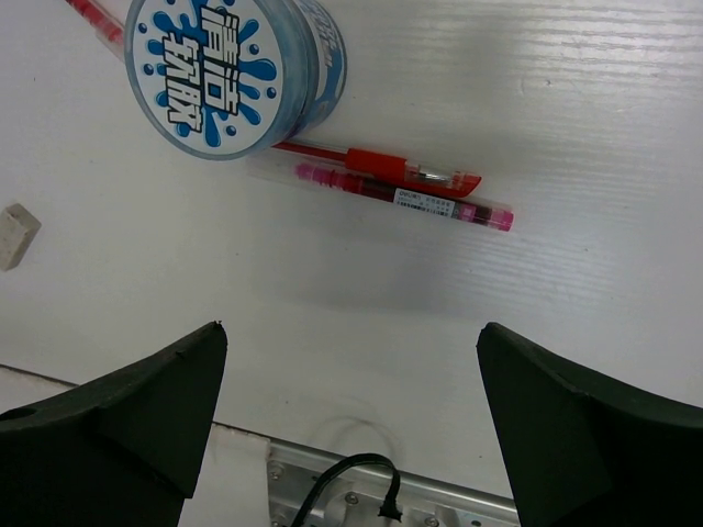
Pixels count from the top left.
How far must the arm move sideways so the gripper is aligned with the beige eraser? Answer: Left by 223 millimetres.
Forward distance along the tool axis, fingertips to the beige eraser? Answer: 130 millimetres.
